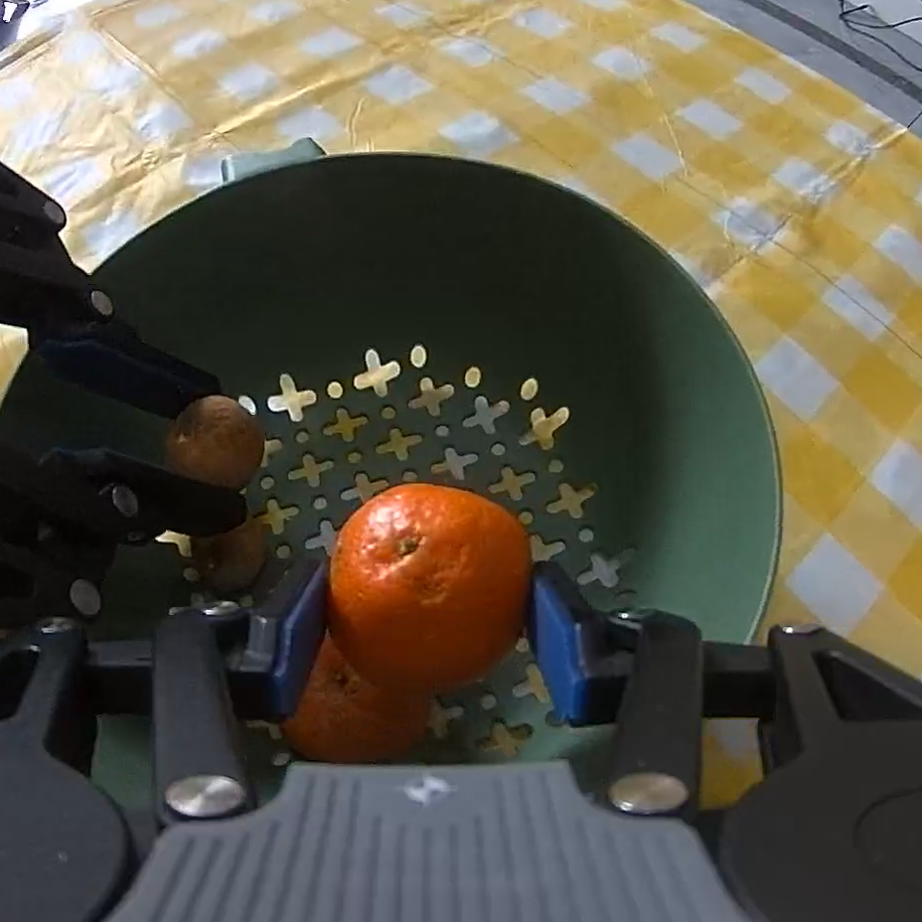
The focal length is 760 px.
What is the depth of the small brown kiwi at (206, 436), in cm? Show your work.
Actual span ~ 2.5 cm
Endpoints: (171, 426), (262, 454)
Span in pixels = sqrt((262 - 171)**2 + (454 - 426)**2) = 95 px
Depth = focal length * actual span / span in pixels = 760 * 2.5 / 95 = 20.0 cm
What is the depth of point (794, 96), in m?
0.373
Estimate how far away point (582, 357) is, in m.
0.237
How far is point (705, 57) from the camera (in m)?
0.393
